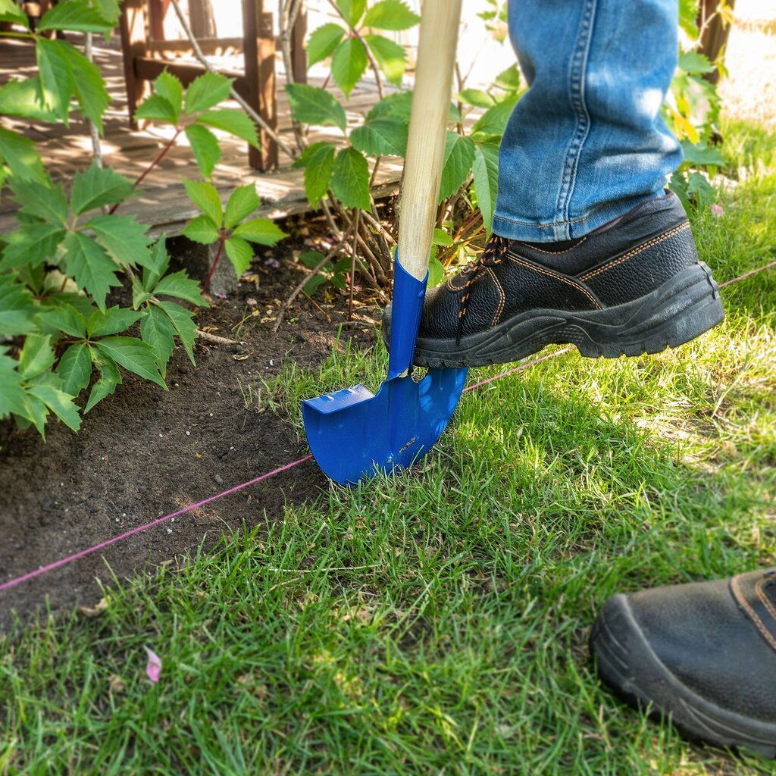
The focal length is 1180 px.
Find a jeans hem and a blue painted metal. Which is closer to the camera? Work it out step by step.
Jeans hem: pixel (566, 226), depth ~ 98.0 cm
Blue painted metal: pixel (386, 413), depth ~ 108.1 cm
Comparison: 98.0 < 108.1
Closer to the camera: jeans hem
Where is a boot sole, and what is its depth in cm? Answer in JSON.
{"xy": [593, 327], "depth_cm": 102.2}
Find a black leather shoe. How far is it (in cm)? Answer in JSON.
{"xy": [576, 294], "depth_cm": 101.2}
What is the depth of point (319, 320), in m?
1.372
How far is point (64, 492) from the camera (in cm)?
103.7
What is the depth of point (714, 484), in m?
1.071
